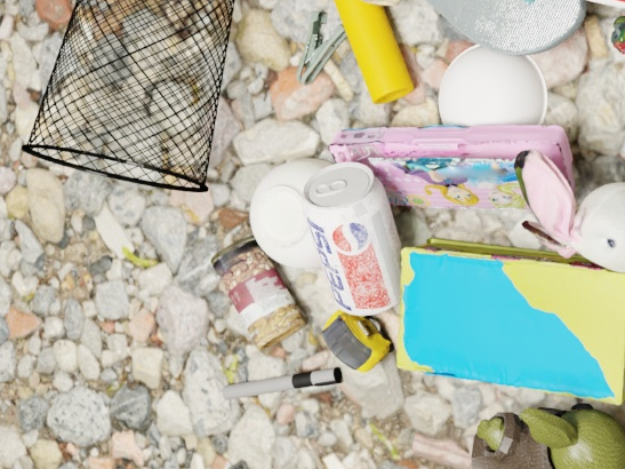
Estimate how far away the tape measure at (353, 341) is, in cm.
102.6
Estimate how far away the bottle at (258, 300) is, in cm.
107.4
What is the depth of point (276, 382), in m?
1.082
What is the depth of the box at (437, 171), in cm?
97.5
